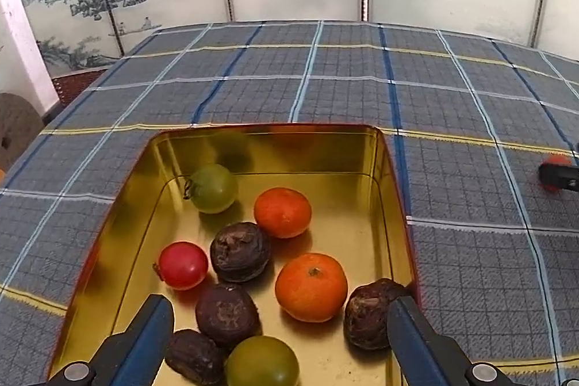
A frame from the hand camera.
Operator: To grasp the red cherry tomato near (183, 261), what opening width is needed?
(A) 1.6cm (B) 3.0cm
Robot: (B)
Operator: I'd like the distance from the camera to the red cherry tomato near (183, 261).
(A) 20.4cm (B) 45.6cm (C) 30.5cm
Robot: (A)
Operator: depth from camera for the grey plaid cloth near (524, 276)
(A) 19.9cm (B) 34.0cm (C) 11.6cm (D) 58.1cm
Robot: (A)
